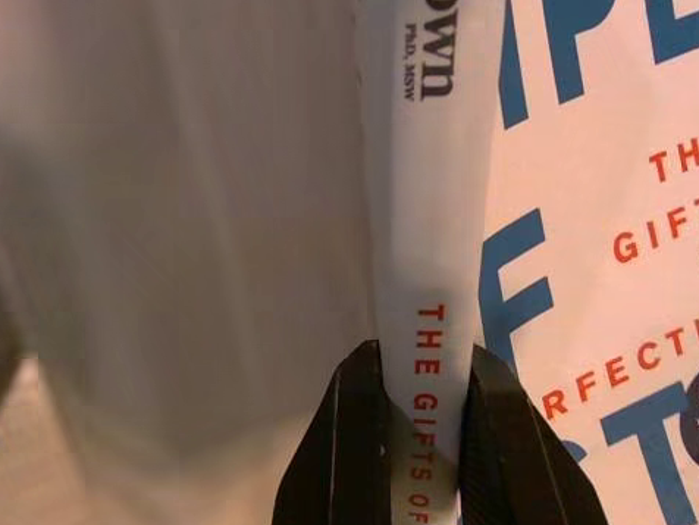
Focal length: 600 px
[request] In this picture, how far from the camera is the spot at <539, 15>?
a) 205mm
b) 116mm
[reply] b)
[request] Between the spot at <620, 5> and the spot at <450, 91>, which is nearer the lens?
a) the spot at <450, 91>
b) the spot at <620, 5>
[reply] a)
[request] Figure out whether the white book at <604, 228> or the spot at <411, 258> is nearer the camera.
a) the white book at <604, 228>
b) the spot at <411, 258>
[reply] b)
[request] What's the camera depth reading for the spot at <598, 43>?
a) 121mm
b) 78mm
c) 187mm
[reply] a)
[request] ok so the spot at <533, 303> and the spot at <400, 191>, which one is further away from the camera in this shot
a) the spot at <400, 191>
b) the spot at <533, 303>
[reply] b)
